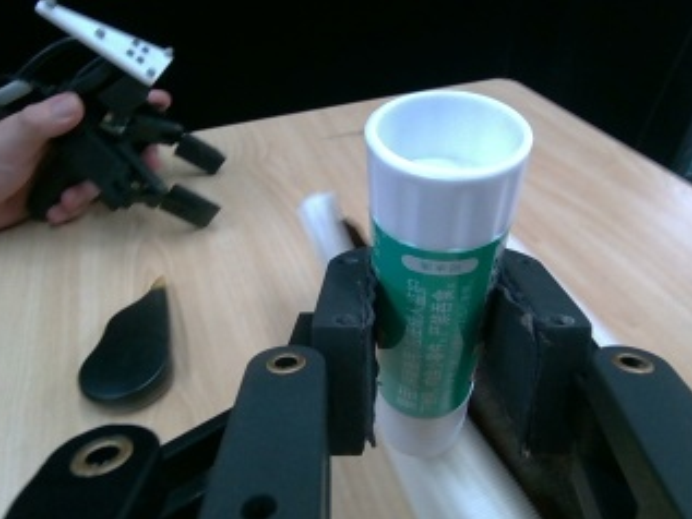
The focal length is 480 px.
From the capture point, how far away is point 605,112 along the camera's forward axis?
132.0cm

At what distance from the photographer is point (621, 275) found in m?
0.33

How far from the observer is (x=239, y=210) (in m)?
0.41

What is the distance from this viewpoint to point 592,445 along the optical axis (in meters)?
0.07

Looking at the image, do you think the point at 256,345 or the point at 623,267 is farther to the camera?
the point at 623,267

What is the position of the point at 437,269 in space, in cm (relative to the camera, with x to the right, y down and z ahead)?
(1.6, 0.2, 7.9)

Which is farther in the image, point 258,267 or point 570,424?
point 258,267

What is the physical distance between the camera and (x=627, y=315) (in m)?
0.30

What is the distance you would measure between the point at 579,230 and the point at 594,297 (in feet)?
0.26

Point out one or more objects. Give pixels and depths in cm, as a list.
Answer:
- green label [442, 269]: 7.9 cm

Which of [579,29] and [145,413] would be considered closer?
[145,413]

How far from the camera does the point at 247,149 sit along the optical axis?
494 millimetres

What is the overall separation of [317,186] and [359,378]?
368 mm

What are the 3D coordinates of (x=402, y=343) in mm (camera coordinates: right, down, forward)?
(11, 17, 94)

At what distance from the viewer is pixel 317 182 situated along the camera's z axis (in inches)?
17.38

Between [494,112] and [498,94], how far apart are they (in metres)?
0.56

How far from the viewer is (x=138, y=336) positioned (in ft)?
0.96

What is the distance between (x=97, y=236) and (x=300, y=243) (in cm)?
16.3
